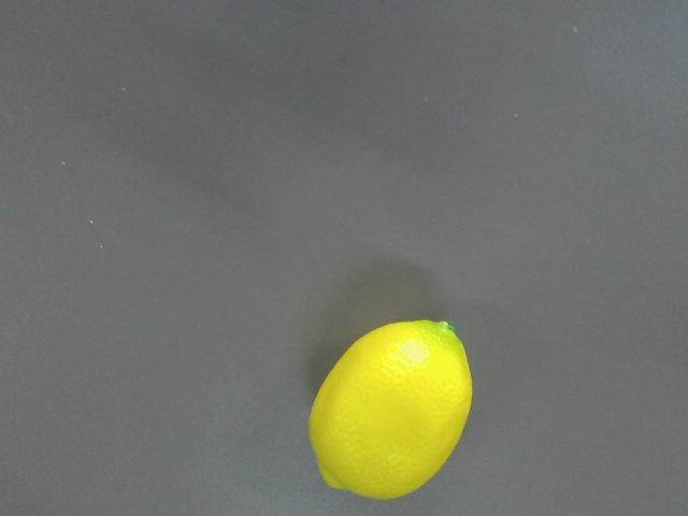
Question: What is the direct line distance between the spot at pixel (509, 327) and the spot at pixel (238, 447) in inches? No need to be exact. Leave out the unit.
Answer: 6

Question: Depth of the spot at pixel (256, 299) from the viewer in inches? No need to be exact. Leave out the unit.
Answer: 10

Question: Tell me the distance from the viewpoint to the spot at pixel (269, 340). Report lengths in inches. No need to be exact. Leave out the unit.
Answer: 10

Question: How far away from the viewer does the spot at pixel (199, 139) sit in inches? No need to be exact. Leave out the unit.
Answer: 10

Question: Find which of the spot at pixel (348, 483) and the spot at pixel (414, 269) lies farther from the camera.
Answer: spot at pixel (414, 269)

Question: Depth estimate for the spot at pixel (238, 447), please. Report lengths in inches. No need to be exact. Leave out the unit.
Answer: 10

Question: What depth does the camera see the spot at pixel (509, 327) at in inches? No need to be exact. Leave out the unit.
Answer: 11

